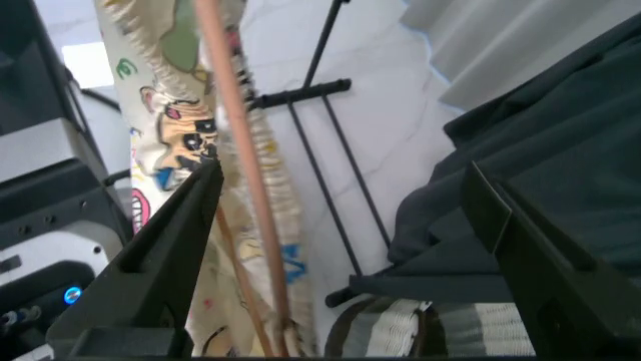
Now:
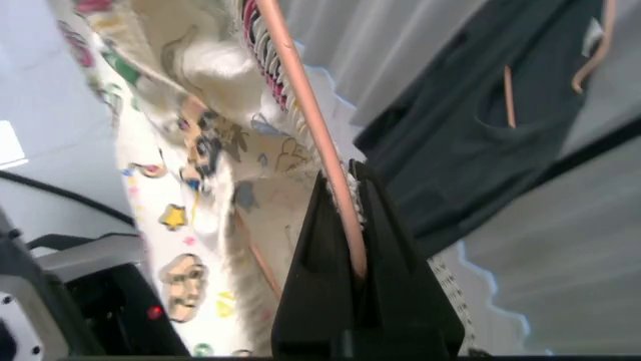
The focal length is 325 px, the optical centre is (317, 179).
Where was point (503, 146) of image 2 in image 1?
out of view
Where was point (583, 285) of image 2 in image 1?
out of view
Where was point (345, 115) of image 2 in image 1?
[435, 90]
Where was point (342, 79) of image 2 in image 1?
[441, 49]
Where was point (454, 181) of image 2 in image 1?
[593, 225]
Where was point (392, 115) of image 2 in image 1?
[503, 108]
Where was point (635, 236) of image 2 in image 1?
out of view
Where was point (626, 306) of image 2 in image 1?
out of view
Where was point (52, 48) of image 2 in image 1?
out of view
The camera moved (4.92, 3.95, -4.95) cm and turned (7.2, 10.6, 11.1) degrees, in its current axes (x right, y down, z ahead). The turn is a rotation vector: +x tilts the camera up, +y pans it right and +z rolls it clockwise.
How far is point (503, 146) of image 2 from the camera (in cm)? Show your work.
Match in image 1: out of view, so can't triangulate
Estimated depth ≈ 36.8 cm
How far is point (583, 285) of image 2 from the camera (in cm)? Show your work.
Match in image 1: out of view, so can't triangulate
Estimated depth ≈ 108.9 cm
